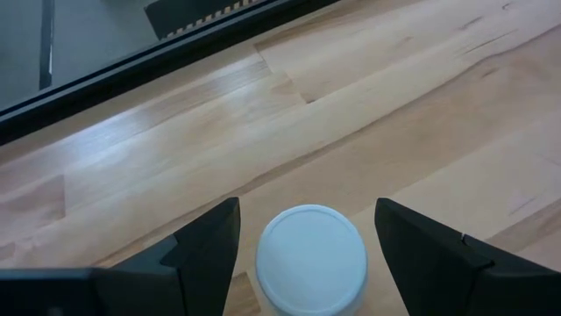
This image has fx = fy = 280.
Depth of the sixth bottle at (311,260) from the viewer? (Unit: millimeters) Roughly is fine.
Maybe 90 millimeters.
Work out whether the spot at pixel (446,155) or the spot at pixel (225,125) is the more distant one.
It would be the spot at pixel (225,125).
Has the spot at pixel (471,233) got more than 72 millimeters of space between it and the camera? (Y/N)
Y
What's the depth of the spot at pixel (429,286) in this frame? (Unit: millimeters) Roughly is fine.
The spot at pixel (429,286) sits about 74 millimeters away.
